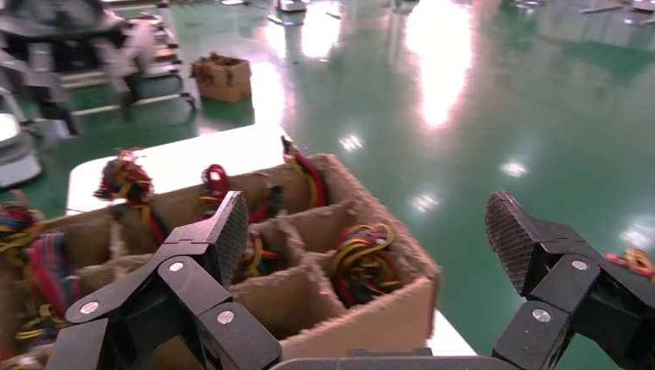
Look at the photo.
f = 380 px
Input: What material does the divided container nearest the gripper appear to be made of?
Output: It appears to be made of brown cardboard.
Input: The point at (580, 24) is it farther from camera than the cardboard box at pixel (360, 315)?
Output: yes
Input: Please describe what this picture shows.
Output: The picture shows a black two-fingered gripper in front of a divided cardboard box holding bundles of coloured wires on a white surface, with a shiny green floor, another cardboard box and blurred equipment in the background.
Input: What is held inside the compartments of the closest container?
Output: Bundles of multicoloured wires are in the compartments.
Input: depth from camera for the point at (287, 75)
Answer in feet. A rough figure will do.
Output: 12
